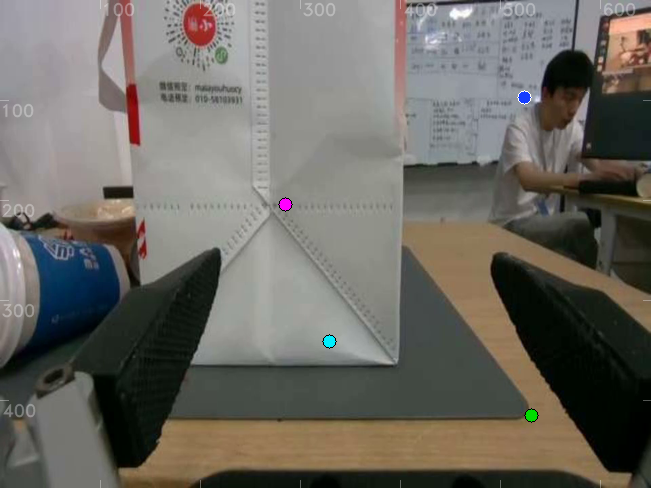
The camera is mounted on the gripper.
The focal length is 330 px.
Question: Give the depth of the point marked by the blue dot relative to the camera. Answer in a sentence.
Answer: The point marked by the blue dot sits about 244.2 cm away.

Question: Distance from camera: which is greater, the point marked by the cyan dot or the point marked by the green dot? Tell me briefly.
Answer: Farther: the point marked by the cyan dot

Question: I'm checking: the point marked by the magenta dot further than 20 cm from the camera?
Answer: yep

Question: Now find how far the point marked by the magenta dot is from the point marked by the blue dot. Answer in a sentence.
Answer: That's roughly 278.2 cm.

